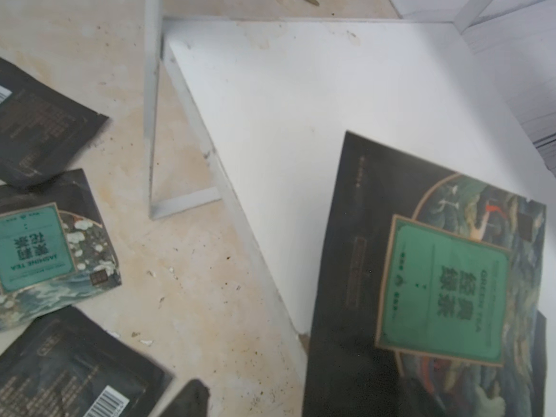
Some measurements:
How far left/right, up/down and in/out from the fingertips is the thin black sachet at 1,121?
a. right by 217 millimeters, up by 35 millimeters, forward by 164 millimeters b. left by 217 millimeters, up by 35 millimeters, forward by 164 millimeters c. right by 217 millimeters, down by 35 millimeters, forward by 164 millimeters d. left by 217 millimeters, down by 35 millimeters, forward by 164 millimeters
b.
